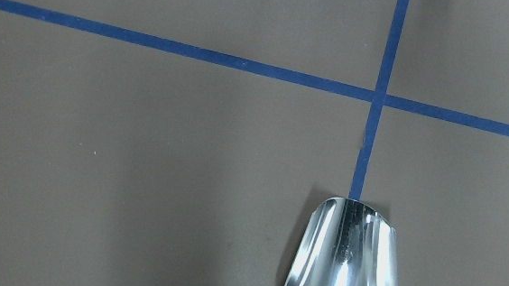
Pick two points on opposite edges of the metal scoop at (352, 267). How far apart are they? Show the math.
Physical size ≈ 8.4 cm
Opposite edges: (291, 267), (395, 267)
Apparent size = 395 - 291 = 104 px
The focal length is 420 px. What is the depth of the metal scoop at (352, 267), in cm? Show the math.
Depth = focal length * physical size / apparent size = 420 * 8.4 / 104 = 33.9 cm
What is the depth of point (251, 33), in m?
0.351
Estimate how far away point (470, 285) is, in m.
0.357
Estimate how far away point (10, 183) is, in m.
0.343
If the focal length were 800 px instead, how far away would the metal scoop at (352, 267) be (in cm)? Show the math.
Depth = focal length * physical size / apparent size = 800 * 8.4 / 104 = 64.6 cm
